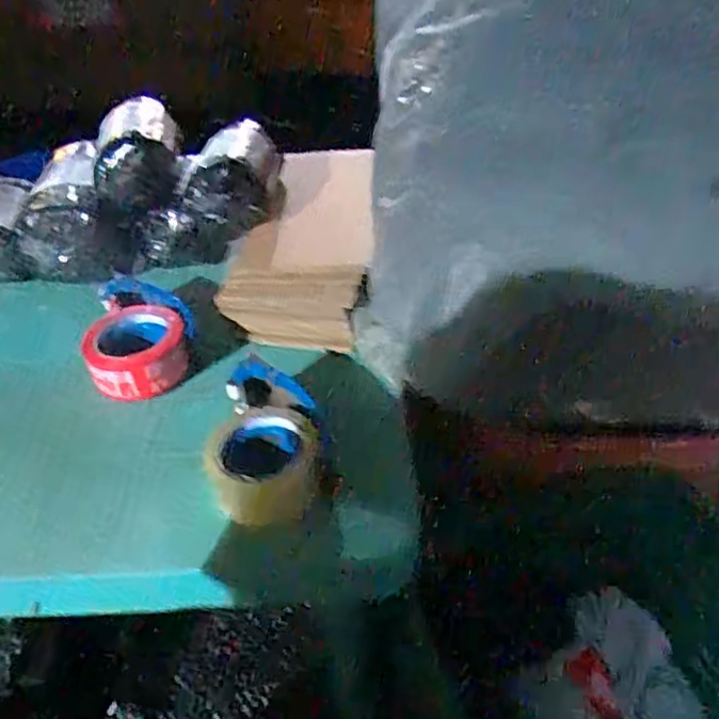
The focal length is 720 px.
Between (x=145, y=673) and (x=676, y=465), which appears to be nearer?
(x=676, y=465)

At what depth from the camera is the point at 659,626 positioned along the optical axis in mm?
818

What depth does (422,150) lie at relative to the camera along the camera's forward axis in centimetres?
71.7

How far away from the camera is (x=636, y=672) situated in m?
0.817

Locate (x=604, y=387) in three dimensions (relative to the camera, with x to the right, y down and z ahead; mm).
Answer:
(245, 28, 716)

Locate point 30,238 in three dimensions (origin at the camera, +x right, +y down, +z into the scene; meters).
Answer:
(-0.385, -0.142, 0.838)

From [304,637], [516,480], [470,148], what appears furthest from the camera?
[304,637]

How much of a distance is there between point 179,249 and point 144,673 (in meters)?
0.526

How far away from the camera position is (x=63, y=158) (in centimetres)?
95.0

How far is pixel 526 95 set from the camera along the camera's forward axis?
662 millimetres

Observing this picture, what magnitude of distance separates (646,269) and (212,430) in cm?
50.1

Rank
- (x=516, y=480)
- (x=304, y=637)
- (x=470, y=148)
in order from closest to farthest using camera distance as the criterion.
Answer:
(x=470, y=148) → (x=516, y=480) → (x=304, y=637)

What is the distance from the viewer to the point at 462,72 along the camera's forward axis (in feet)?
2.358

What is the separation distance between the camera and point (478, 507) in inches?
31.96

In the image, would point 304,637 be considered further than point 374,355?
Yes

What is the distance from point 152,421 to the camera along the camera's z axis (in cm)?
70.8

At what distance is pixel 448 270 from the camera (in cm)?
66.5

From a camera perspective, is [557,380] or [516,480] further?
[516,480]

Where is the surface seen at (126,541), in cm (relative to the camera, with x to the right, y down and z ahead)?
(-19.9, 15.6, 61.3)

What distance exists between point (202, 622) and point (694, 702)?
0.580 metres

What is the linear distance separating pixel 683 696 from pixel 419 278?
557 mm

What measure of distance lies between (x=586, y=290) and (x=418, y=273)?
160 mm

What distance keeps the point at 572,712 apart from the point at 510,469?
0.294 meters
